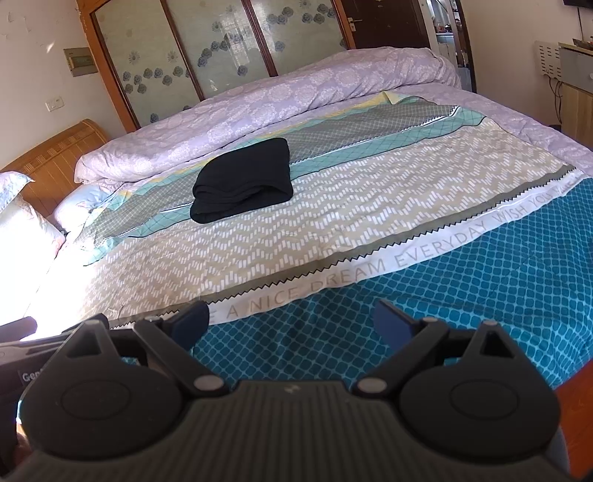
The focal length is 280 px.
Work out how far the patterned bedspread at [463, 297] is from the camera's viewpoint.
~24.2 centimetres.
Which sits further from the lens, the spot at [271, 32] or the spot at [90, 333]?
The spot at [271, 32].
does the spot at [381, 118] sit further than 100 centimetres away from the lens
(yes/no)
No.
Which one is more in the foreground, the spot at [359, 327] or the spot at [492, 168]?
The spot at [359, 327].
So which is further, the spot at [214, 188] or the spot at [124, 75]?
The spot at [124, 75].
